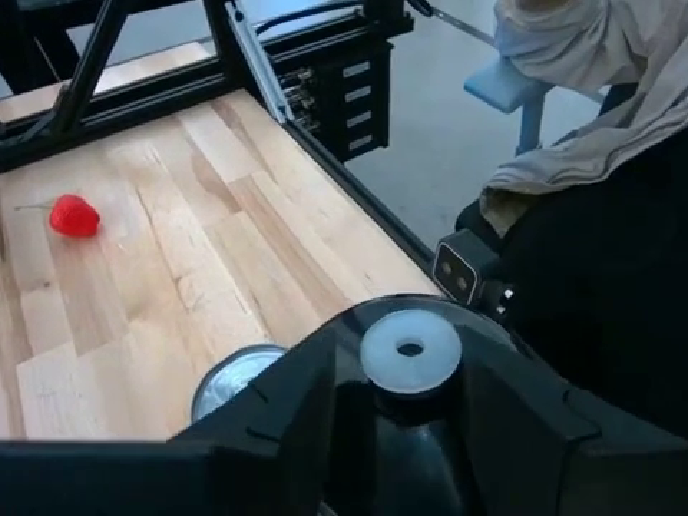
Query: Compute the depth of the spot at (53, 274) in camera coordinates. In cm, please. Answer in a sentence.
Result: In this image, the depth of the spot at (53, 274) is roughly 42.4 centimeters.
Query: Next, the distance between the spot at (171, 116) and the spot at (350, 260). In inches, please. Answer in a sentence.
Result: Between the spot at (171, 116) and the spot at (350, 260), the distance is 13.1 inches.
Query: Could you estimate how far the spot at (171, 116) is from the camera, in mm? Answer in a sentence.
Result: The z-distance from the camera to the spot at (171, 116) is 585 millimeters.
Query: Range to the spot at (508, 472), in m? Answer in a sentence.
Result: The spot at (508, 472) appears at a camera distance of 0.076 meters.
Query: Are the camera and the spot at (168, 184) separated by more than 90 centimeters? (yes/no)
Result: No.
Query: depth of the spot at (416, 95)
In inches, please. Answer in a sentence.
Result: Seen from the camera, the spot at (416, 95) lies at a depth of 81.1 inches.
